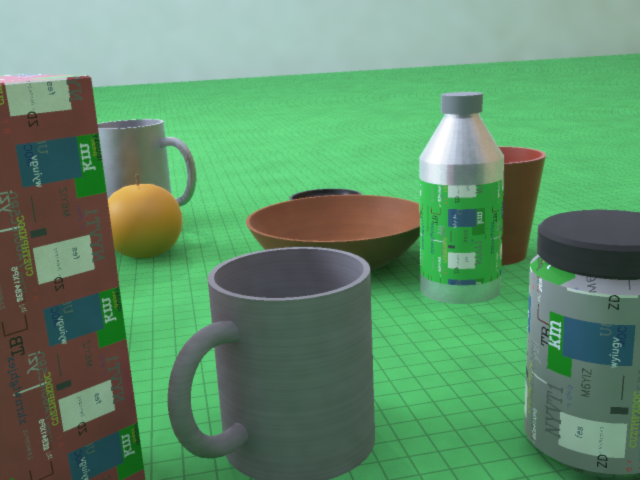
From the look of it, the bowl at (341, 225) is 695 mm from the camera.
The mug at (284, 365) appears at a camera distance of 313 mm.
The bottle at (461, 206) has a depth from the camera of 512 mm.
Taking depth into account, the mug at (284, 365) and the surface at (529, 27) are 3722 mm apart.
Along the camera's viewing axis, the surface at (301, 289) is 382 mm out.
The camera is separated from the surface at (173, 440) by 372 mm.
From the lens, the surface at (492, 473) is about 332 mm away.
